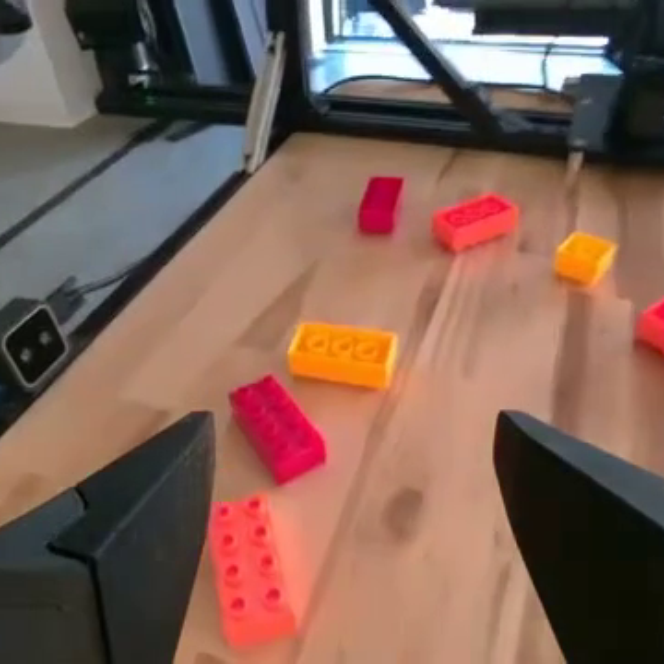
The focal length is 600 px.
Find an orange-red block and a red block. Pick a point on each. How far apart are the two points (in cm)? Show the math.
Orange-red block: pixel (480, 220), depth: about 48.3 cm
Red block: pixel (279, 430), depth: about 33.8 cm
Gap in the image plane: about 21.5 cm
Depth gap = 48.3 - 33.8 = 14.5 cm
Total distance = sqrt(gap in the image plane^2 + depth gap^2) = sqrt(21.5^2 + 14.5^2) = 25.9 cm
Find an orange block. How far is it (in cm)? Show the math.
Pixel: (259, 620)
Opposite edges: (216, 577), (279, 565)
Apparent size = sqrt((279 - 216)^2 + (577 - 565)^2) = 64 px
True size: about 3.0 cm
Distance from the camera = focal length * true size / apparent size = 600 * 3.0 / 64 = 28.1 cm
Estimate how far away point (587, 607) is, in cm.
7.8
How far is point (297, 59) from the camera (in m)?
0.64
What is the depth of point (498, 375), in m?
0.38
